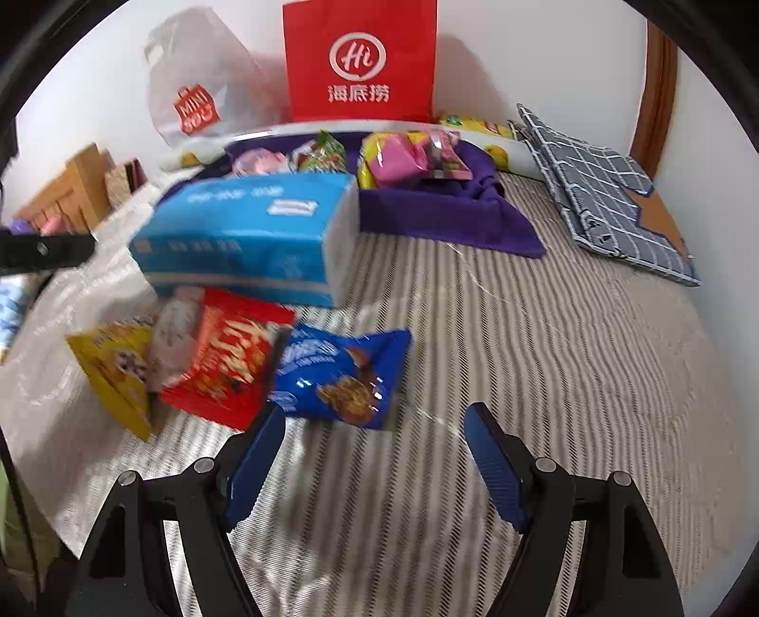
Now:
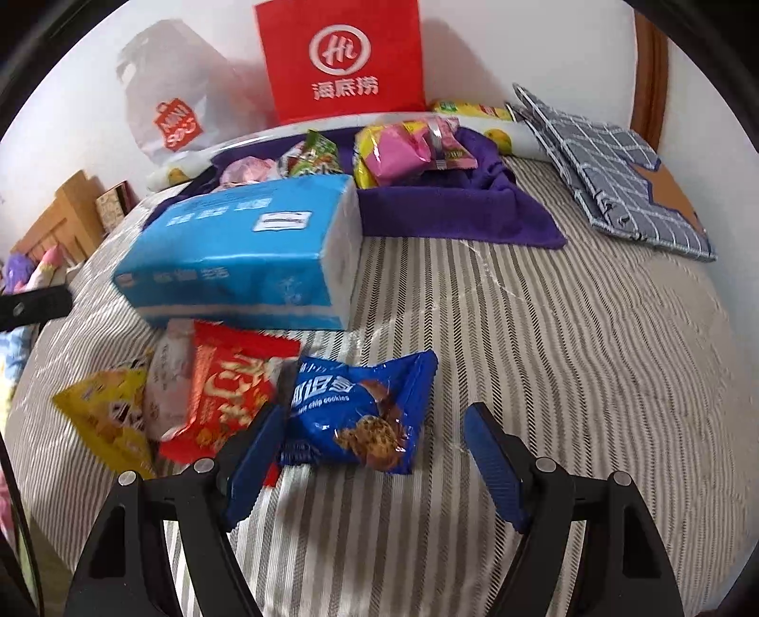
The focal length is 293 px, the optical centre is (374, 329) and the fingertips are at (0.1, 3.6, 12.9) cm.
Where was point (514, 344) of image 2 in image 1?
[485, 334]
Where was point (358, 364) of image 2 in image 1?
[345, 335]
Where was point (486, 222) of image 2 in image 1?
[473, 229]
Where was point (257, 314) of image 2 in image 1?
[261, 287]
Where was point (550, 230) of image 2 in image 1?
[532, 241]
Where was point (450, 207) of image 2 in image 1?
[441, 213]
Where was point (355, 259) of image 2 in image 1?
[351, 249]
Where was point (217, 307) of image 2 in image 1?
[226, 278]
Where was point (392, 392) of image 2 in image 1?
[371, 361]
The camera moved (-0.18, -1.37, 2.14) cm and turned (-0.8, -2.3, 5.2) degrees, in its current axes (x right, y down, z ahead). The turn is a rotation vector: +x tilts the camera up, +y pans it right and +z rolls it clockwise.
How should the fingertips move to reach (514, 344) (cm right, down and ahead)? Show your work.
Match in image 1: (485, 334)
Lens distortion: small
Corrected for the turn = (485, 334) rotated by (0.8, 2.3, -5.2) degrees = (498, 319)
Parallax in y = 319 - 344 = -25 px
Pixels from centre = 319 - 329 = -10 px
Depth = (focal length * move down - pixels from centre * move ahead) / parallax = (293 * (-1.37) - (-10) * 2.14) / (-25) = (-401.41 - (-21.4)) / (-25) = -380.01 / (-25) = 15.2 cm
Right of the camera: about 7.9 cm
Down from the camera: about 0.8 cm
Offset = (right, down, depth) - fingertips = (7.9, 0.8, 15.2) - (0.1, 3.6, 12.9) = (7.8, -2.8, 2.3) cm
Would closing now pinch that exact spot? no
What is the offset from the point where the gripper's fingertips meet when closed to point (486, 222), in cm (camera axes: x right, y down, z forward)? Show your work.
Match in image 1: (473, 229)
Lens distortion: too large to triangulate
Estimated depth: about 18.6 cm
Right of the camera: about 7.9 cm
Down from the camera: about -7.6 cm
Offset = (right, down, depth) - fingertips = (7.9, -7.6, 18.6) - (0.1, 3.6, 12.9) = (7.8, -11.2, 5.7) cm
Would closing now pinch that exact spot? no
